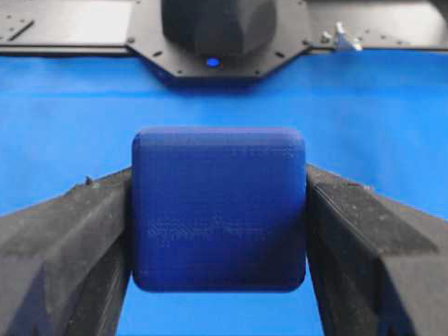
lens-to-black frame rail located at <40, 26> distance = 0.699 metres.
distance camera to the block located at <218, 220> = 0.143 metres.
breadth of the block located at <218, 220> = 0.042 metres.
